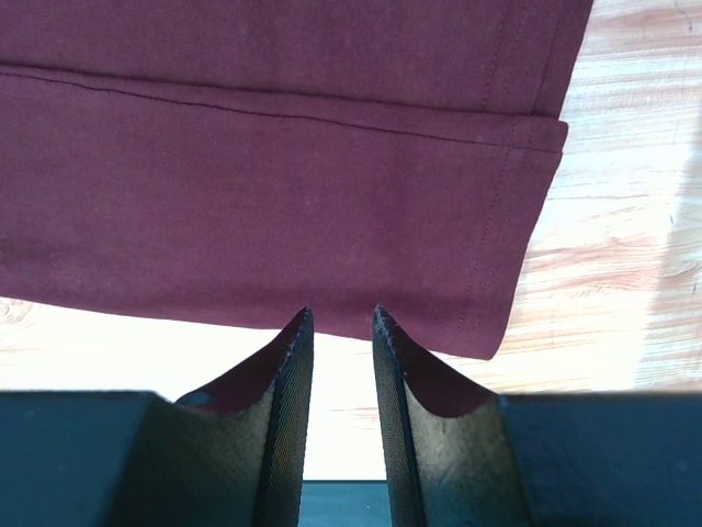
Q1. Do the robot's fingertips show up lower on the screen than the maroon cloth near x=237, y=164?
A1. yes

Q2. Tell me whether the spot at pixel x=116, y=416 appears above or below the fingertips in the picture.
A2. below

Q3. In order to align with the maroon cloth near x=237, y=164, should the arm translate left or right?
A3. left

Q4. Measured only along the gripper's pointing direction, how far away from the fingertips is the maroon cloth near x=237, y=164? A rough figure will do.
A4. 7 cm

